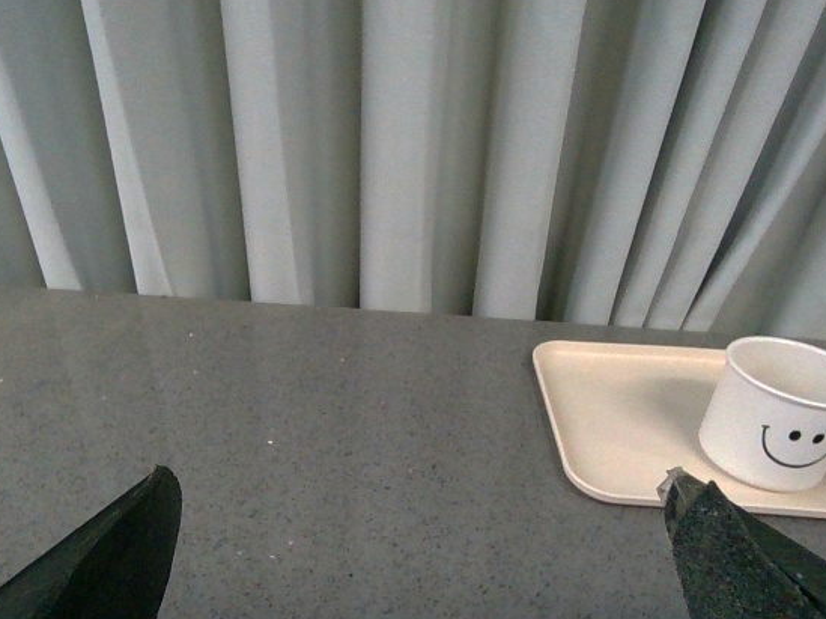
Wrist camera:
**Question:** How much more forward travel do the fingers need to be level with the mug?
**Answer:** Still 25.0 cm.

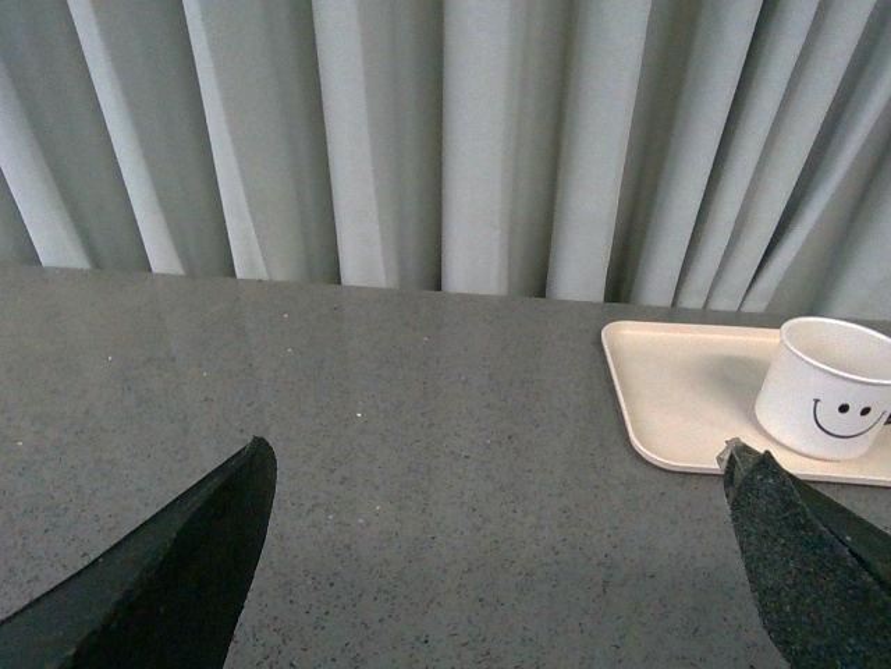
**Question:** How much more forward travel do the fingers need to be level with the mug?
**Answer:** Still 25.0 cm.

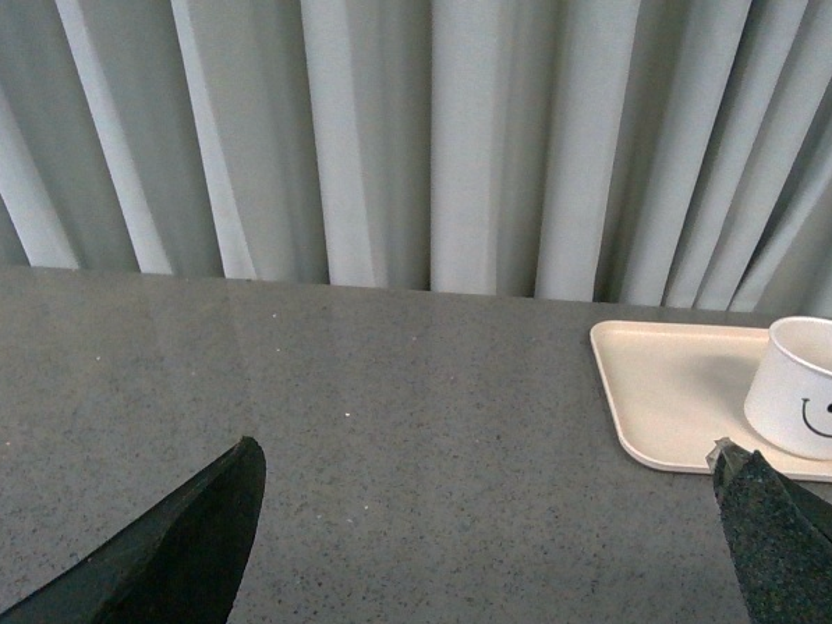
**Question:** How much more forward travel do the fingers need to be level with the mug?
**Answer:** Still 25.0 cm.

